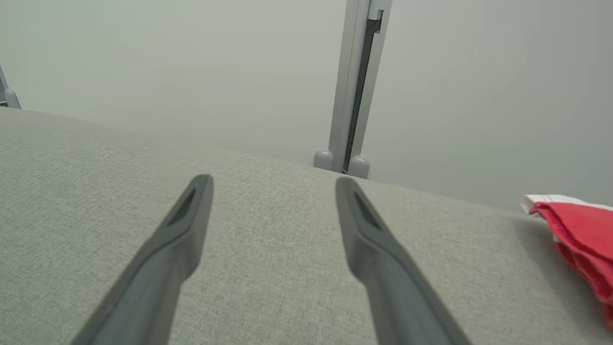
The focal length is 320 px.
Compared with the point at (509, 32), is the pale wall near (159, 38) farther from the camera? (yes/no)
yes

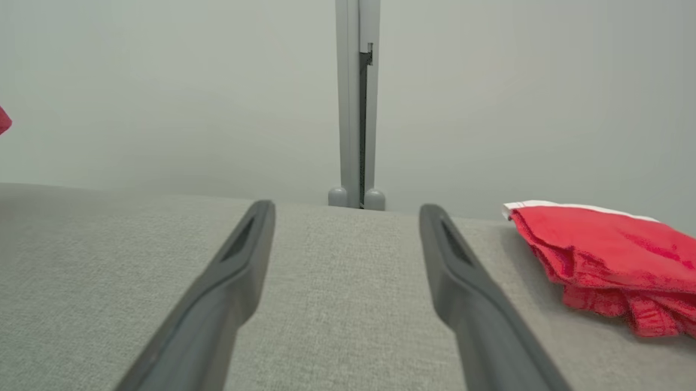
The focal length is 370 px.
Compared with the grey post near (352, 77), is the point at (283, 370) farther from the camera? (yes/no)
no

